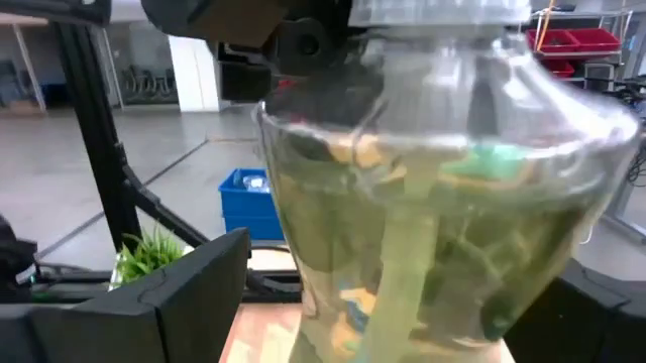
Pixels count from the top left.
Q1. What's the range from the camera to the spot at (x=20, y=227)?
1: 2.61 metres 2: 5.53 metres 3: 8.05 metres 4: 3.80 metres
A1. 1

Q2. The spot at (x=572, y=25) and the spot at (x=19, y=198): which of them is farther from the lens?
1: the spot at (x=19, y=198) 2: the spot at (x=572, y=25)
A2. 2

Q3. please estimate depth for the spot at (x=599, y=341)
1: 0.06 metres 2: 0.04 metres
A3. 1

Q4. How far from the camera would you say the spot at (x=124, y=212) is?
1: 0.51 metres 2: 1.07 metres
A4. 1

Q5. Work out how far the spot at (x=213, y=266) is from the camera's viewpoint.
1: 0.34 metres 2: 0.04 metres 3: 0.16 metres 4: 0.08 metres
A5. 4

